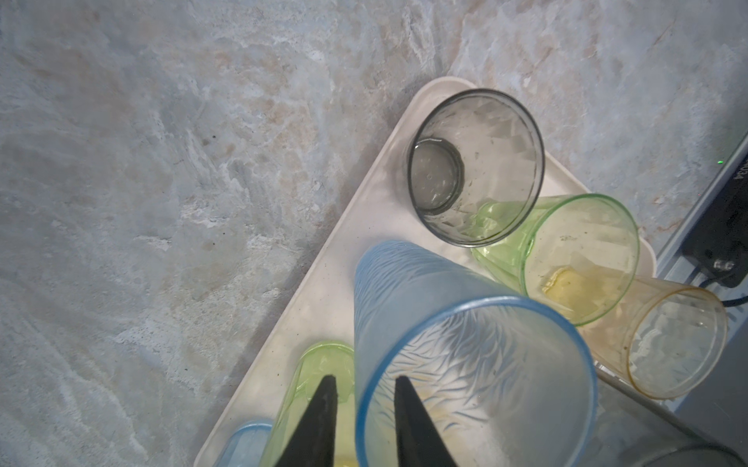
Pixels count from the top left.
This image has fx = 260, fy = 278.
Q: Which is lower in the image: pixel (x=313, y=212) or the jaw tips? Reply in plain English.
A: The jaw tips are lower in the image.
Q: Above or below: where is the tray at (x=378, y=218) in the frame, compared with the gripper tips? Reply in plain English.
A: The tray at (x=378, y=218) appears above the gripper tips in the frame.
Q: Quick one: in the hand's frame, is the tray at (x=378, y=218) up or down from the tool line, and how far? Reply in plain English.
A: Measured in the wrist cam image, the tray's vertical distance from the end effector's aim line is 0.5 cm up.
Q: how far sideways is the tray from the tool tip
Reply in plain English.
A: The lateral offset of the tray from the gripper fingertips is 0.7 cm to the right.
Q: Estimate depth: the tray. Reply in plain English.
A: The camera is separated from the tray by 21.2 cm.
